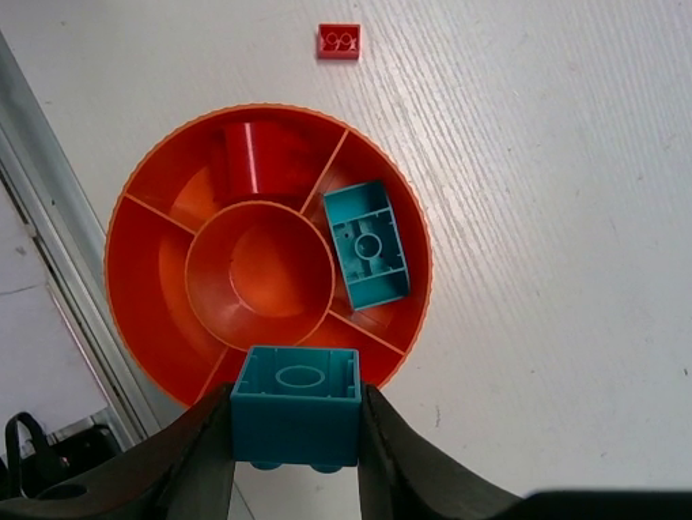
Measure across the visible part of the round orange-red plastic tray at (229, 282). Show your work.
True size ≈ 14.6 cm
Edge pixels: (106, 266), (425, 234)
Apparent size = √((425 − 106)² + (266 − 234)²) = 321 px
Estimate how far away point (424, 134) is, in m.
0.318
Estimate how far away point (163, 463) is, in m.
0.087
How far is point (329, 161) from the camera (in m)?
0.234
